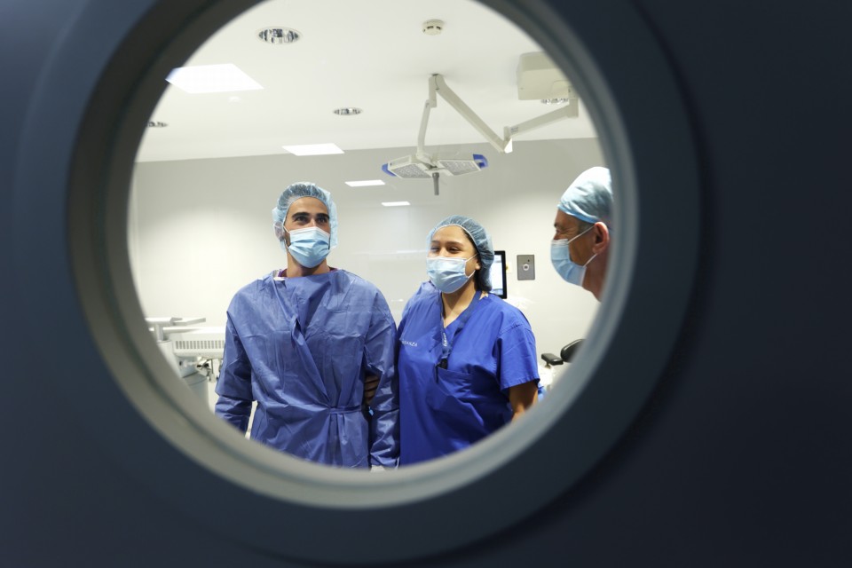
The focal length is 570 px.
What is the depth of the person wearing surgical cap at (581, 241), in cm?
112.8
